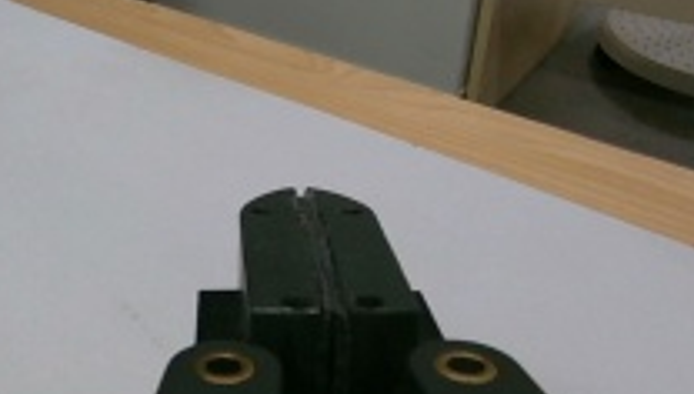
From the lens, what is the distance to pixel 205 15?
1.75 metres

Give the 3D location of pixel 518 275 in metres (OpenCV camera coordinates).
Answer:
(0.068, 0.032, 0.306)

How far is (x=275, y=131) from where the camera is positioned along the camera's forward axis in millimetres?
384

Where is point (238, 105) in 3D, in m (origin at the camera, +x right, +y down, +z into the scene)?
(-0.062, -0.052, 0.406)

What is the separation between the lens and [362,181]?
35.3cm

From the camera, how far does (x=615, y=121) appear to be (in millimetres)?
1667

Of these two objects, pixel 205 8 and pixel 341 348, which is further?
pixel 205 8

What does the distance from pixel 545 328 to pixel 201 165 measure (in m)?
0.17

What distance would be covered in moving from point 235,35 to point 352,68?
0.323 feet

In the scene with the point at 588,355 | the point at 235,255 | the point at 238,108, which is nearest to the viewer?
the point at 588,355

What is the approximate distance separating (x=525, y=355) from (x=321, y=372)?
0.680ft

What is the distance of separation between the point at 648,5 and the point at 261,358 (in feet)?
4.63

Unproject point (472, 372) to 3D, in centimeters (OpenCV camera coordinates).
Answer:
(1.1, 1.6, 7.0)

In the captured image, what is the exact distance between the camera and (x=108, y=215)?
31.8 centimetres

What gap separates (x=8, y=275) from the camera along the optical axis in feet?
0.92

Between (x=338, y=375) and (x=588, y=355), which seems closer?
(x=338, y=375)

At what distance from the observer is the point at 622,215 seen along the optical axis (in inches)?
14.87

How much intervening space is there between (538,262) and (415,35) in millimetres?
1267

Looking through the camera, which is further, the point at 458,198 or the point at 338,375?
the point at 458,198

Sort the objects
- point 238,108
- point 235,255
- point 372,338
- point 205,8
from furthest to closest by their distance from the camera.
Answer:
point 205,8
point 238,108
point 235,255
point 372,338

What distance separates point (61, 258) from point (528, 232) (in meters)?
0.20

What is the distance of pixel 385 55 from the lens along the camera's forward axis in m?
1.58

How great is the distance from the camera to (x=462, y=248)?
12.44 inches
